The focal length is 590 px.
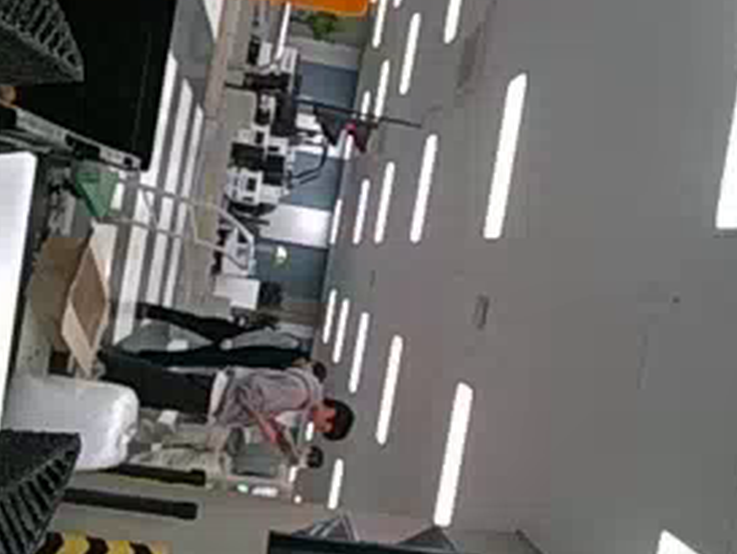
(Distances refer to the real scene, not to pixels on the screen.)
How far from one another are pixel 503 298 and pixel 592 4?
2003 mm

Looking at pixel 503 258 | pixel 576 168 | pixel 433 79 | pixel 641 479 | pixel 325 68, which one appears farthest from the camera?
pixel 325 68

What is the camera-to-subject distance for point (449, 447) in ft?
15.483

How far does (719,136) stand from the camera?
2512 mm

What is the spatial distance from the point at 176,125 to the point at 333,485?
601.6 cm

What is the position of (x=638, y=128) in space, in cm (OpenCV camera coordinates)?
(134.7, -75.1, 307.3)

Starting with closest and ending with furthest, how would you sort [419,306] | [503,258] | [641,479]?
[641,479], [503,258], [419,306]

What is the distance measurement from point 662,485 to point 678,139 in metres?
1.486

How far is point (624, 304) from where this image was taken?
2.927 meters

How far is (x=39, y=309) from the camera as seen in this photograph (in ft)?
8.080

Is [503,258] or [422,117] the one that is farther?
[422,117]

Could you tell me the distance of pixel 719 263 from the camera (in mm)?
2381

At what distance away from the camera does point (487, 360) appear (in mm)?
4428

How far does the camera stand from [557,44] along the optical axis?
418.5 cm

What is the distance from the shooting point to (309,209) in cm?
1037.9

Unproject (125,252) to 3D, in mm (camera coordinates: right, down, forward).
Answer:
(-1774, -176, 4107)

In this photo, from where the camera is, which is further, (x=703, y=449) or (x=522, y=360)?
(x=522, y=360)

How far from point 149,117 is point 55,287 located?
2.246 meters

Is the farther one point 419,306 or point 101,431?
point 419,306

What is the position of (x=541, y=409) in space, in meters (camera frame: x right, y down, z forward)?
(0.982, 0.760, 3.524)

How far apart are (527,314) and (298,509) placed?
1.901m

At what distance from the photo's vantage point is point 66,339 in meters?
2.466

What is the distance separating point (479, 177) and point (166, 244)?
3.036 metres
